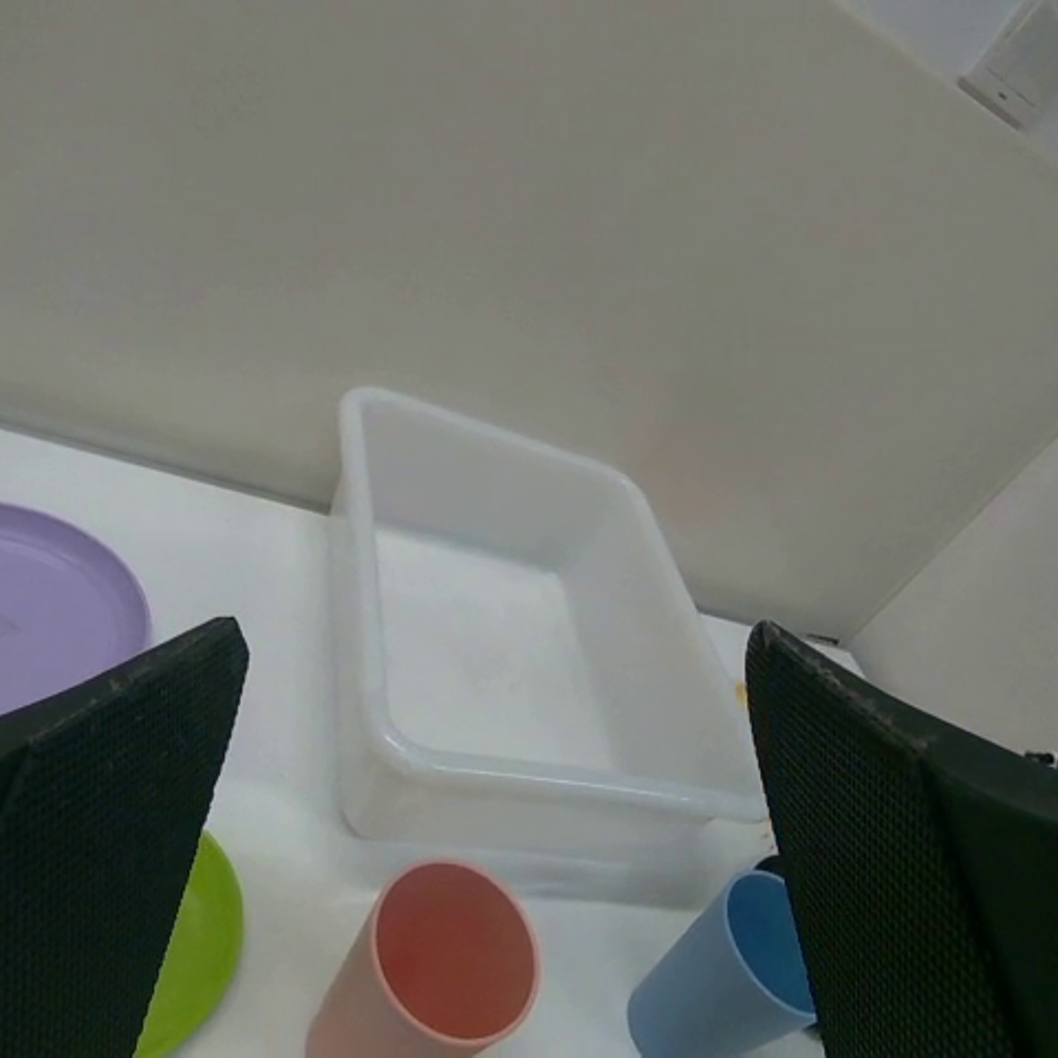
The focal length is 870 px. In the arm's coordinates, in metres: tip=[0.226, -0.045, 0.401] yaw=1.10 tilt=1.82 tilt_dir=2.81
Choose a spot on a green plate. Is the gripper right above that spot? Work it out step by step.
Green plate: pixel (203, 948)
Going straight down, the gripper lands: below the image
Error right in the image ~ 0.014 m
Error up in the image ~ 0.143 m
Image right, in the arm's axes = (cos(yaw), sin(yaw)) = (cos(1.10), sin(1.10)) = (0.454, 0.891)
Image up, in the arm's axes = (-sin(yaw), cos(yaw)) = (-0.891, 0.454)
Move = error right * image right + error up * image up = 0.014 * (0.454, 0.891) + 0.143 * (-0.891, 0.454) = (-0.121, 0.077) m
Target = tip + move = (0.226, -0.045) + (-0.121, 0.077) = (0.105, 0.032) m
Distance to move = sqrt((-0.121)**2 + 0.077**2) = 0.143 m
Lined up (within 0.02 m)? 0.143 >= 0.02, so no
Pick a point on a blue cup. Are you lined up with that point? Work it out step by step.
Blue cup: pixel (728, 990)
Going straight down, the gripper lands: below the image
Error right in the image ~ 0.287 m
Error up in the image ~ 0.146 m
Image right, in the arm's axes = (cos(yaw), sin(yaw)) = (cos(1.10), sin(1.10)) = (0.454, 0.891)
Image up, in the arm's axes = (-sin(yaw), cos(yaw)) = (-0.891, 0.454)
Move = error right * image right + error up * image up = 0.287 * (0.454, 0.891) + 0.146 * (-0.891, 0.454) = (0.000, 0.322) m
Target = tip + move = (0.226, -0.045) + (0.000, 0.322) = (0.226, 0.277) m
Distance to move = sqrt(0.000**2 + 0.322**2) = 0.322 m
Lined up (within 0.02 m)? 0.322 >= 0.02, so no
